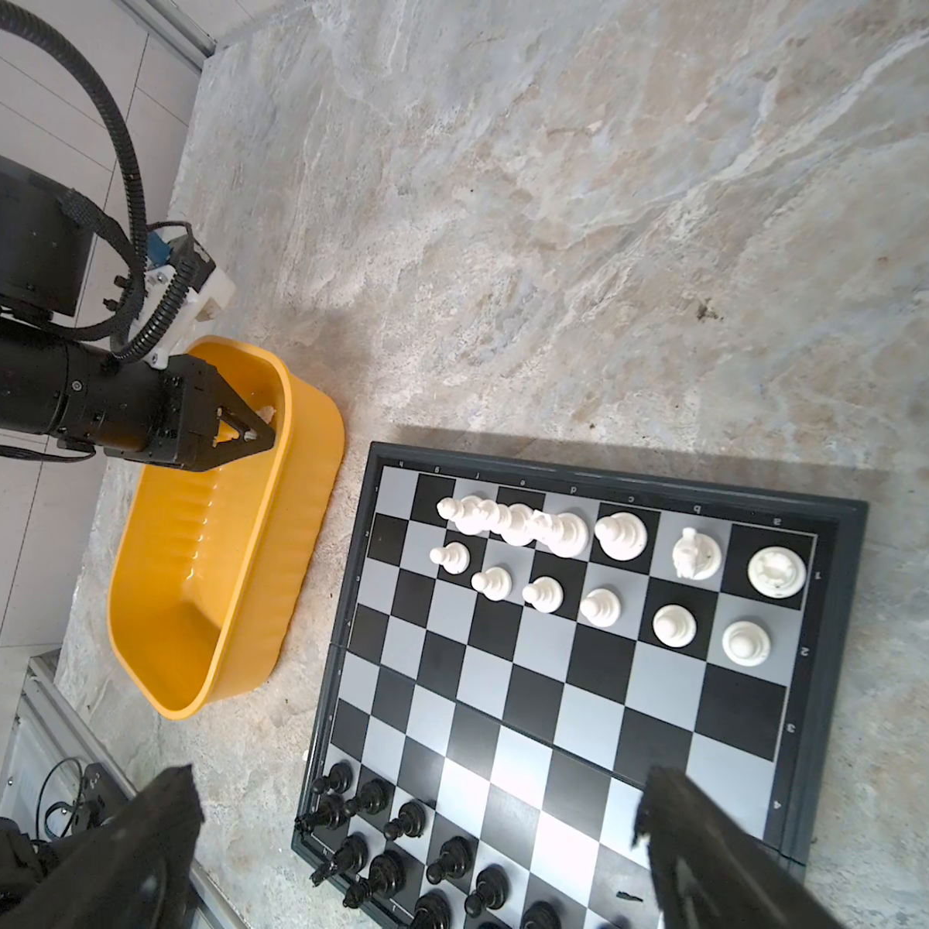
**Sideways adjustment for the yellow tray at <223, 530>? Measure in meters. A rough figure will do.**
Roughly 0.16 meters left.

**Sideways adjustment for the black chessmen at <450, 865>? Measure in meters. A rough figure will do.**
Roughly 0.02 meters right.

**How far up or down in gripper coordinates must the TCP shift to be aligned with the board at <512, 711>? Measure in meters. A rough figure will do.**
Move 0.12 meters down.

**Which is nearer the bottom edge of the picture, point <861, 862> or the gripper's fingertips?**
Point <861, 862> is nearer the bottom of the picture than the gripper's fingertips.

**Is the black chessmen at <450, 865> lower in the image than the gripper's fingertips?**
Yes.

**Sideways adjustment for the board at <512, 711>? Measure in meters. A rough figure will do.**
Roughly 0.05 meters right.

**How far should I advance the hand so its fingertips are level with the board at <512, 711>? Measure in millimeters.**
I'd say 126 millimeters.

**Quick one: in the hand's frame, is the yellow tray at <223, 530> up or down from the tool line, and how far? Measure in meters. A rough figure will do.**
It's 0.14 meters down in the gripper's frame.

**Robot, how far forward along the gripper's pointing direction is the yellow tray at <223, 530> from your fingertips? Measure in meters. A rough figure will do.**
Still 0.34 meters.

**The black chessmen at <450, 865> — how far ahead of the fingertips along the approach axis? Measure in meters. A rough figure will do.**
Roughly 0.10 meters.

